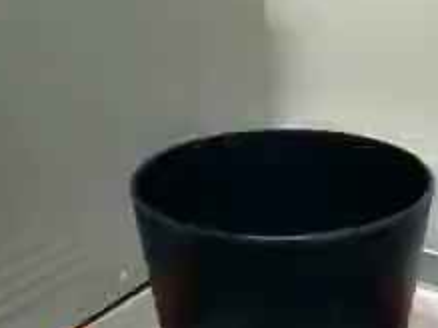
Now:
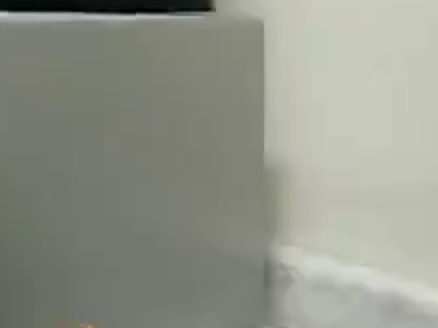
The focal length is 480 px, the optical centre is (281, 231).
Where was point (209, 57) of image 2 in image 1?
out of view
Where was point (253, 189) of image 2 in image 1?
[253, 30]
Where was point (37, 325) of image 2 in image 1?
out of view
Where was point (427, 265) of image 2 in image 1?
out of view
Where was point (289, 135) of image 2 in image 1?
out of view
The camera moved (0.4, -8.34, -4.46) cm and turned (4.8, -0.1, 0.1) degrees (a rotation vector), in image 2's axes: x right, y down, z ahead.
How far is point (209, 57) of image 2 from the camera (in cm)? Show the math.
Match in image 1: out of view, so can't triangulate
Estimated depth: about 33.6 cm
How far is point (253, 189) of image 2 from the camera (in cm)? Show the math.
Match in image 1: (253, 30)
Lens distortion: small
Corrected for the turn = (253, 30) rotated by (-4.8, 0.1, -0.1) degrees = (254, 76)
Parallax in y = 76 - 189 = -113 px
Pixels from centre = 76 - 231 = -155 px
Depth = (focal length * move down - pixels from centre * move ahead) / parallax = (480 * (-8.34) - (-155) * (-4.46)) / (-113) = (-4003.2 - 691.3) / (-113) = -4694.5 / (-113) = 41.5 cm
